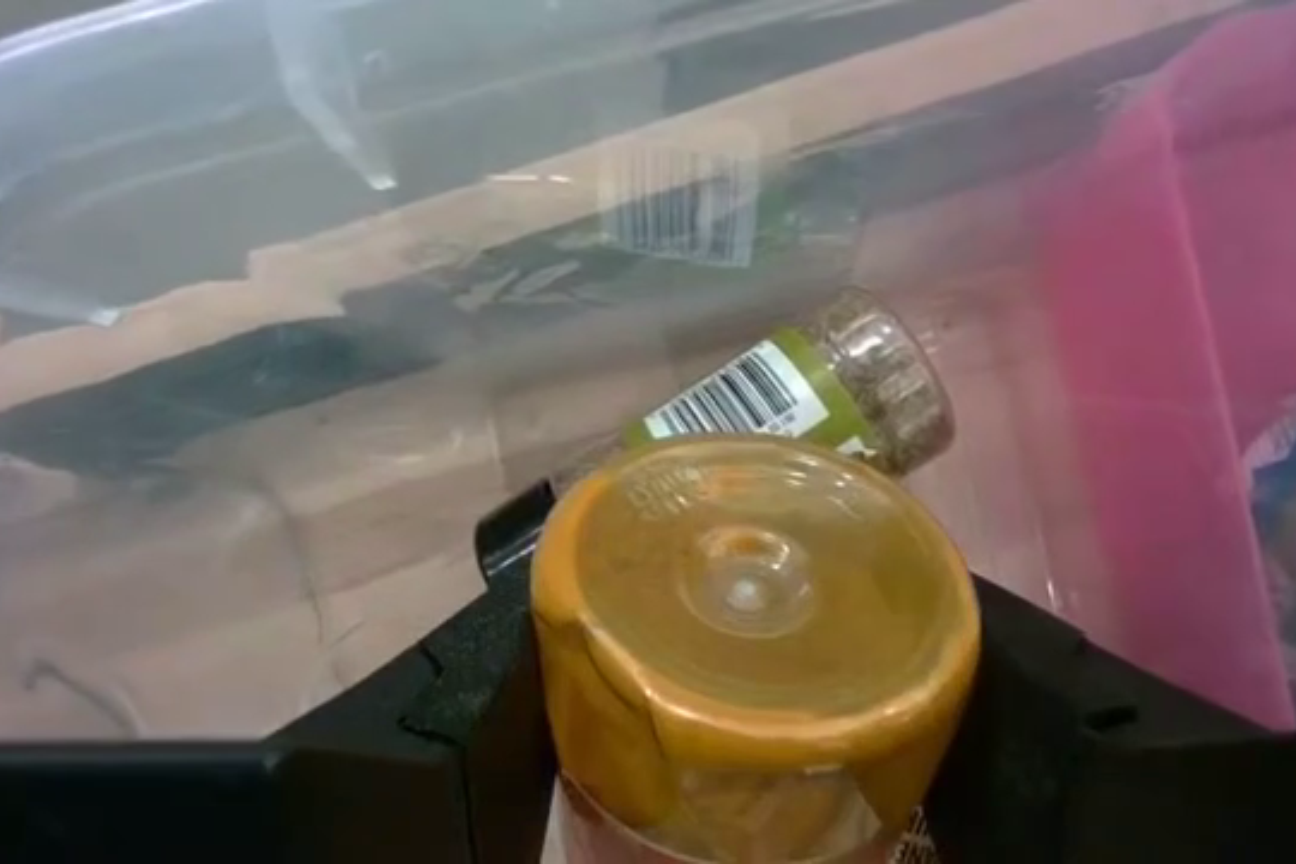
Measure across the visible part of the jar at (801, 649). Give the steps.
Actual span ≈ 4.2 cm
Opposite edges: (541, 649), (978, 649)
Span in pixels = 978 − 541 = 437 px
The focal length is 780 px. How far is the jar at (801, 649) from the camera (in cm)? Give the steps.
Depth = focal length × actual span ÷ span in pixels = 780 × 4.2 ÷ 437 = 7.5 cm
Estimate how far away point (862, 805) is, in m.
0.069
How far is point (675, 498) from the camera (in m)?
0.088
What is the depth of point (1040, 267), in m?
0.200
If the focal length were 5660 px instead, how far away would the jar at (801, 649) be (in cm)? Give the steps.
Depth = focal length × actual span ÷ span in pixels = 5660 × 4.2 ÷ 437 = 54.4 cm
